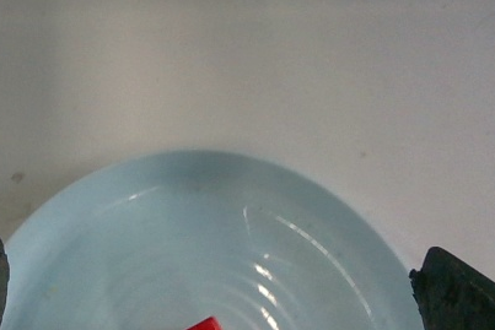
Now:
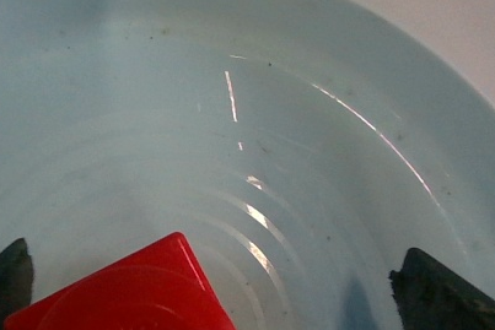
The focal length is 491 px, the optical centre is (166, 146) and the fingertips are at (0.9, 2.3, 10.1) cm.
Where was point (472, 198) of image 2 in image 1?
[380, 292]
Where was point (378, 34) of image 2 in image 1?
[323, 193]
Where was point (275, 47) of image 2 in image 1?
[263, 198]
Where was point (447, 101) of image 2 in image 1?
[365, 234]
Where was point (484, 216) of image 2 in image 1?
[387, 304]
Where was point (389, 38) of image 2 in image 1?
[330, 196]
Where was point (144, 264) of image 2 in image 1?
out of view
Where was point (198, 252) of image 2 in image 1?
[221, 326]
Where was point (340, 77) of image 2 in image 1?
[303, 216]
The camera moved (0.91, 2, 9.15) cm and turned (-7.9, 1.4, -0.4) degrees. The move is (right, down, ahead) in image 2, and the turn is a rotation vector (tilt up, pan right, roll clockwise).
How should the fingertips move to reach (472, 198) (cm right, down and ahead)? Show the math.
Match in image 1: (380, 292)
Lens distortion: small
Without the rotation = (380, 292) rotated by (7.9, -1.4, 0.4) degrees = (359, 221)
Shift in x = 359 - 472 = -113 px
Pixels from centre = 359 - 166 = 193 px
Depth = (focal length * move right - pixels from centre * move ahead) / shift = (491 * 0.91 - 193 * 9.15) / (-113) = (446.81 - 1765.95) / (-113) = -1319.14 / (-113) = 11.7 cm
Right of the camera = (x - centre x) * depth / focal length = (472 - 166) * 11.7 / 491 = 7.3 cm
Down from the camera = (y - centre y) * depth / focal length = (198 - 146) * 11.7 / 491 = 1.2 cm
Offset = (right, down, depth) - fingertips = (7.3, 1.2, 11.7) - (0.9, 2.3, 10.1) = (6.4, -1.1, 1.6) cm
Between the fingers? no
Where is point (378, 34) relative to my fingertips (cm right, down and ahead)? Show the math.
Match in image 1: (323, 193)
Lens distortion: small
Without the rotation = (323, 193) rotated by (7.9, -1.4, 0.4) degrees = (309, 126)
Shift in y = 126 - 34 = 92 px
Pixels from centre = 126 - 146 = -20 px
Depth = (focal length * move down - pixels from centre * move ahead) / shift = (491 * 2 - (-20) * 9.15) / 92 = (982 - (-183)) / 92 = 1165 / 92 = 12.7 cm
Right of the camera = (x - centre x) * depth / focal length = (378 - 166) * 12.7 / 491 = 5.5 cm
Down from the camera = (y - centre y) * depth / focal length = (34 - 146) * 12.7 / 491 = -2.9 cm
Offset = (right, down, depth) - fingertips = (5.5, -2.9, 12.7) - (0.9, 2.3, 10.1) = (4.6, -5.2, 2.6) cm
Between the fingers? no
